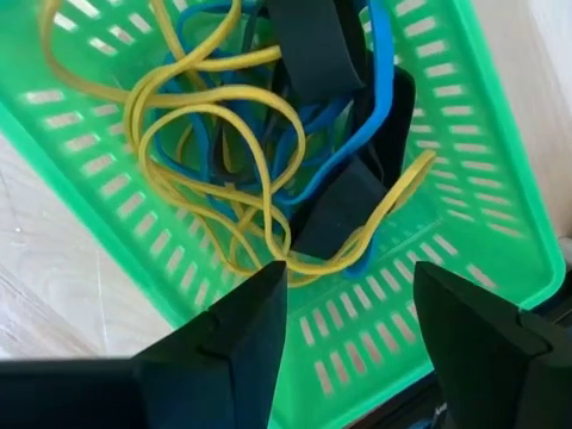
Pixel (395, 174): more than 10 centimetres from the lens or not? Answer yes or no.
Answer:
Yes
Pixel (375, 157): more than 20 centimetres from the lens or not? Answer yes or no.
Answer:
No
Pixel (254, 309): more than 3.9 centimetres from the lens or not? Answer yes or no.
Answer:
Yes
